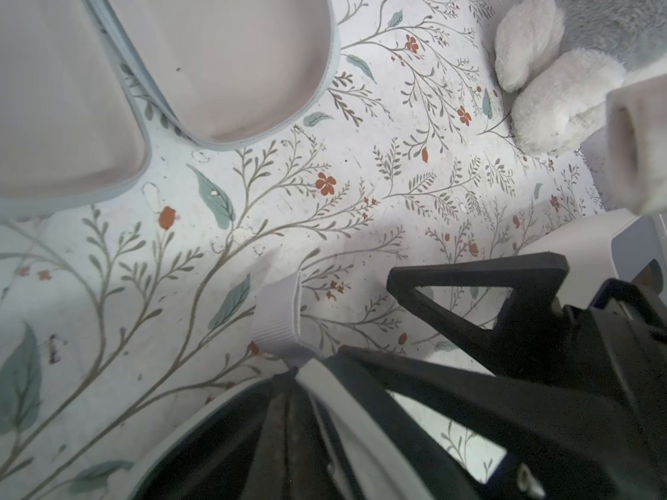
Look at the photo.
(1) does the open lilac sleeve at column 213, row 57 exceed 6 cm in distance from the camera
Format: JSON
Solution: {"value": true}
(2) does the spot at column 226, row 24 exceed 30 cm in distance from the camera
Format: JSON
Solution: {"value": false}
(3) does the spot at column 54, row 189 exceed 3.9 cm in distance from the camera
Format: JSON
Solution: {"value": true}
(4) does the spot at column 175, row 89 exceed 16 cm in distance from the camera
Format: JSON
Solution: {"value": false}
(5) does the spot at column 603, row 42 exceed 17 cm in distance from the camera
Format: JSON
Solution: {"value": true}
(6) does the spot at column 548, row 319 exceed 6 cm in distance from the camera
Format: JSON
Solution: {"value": true}
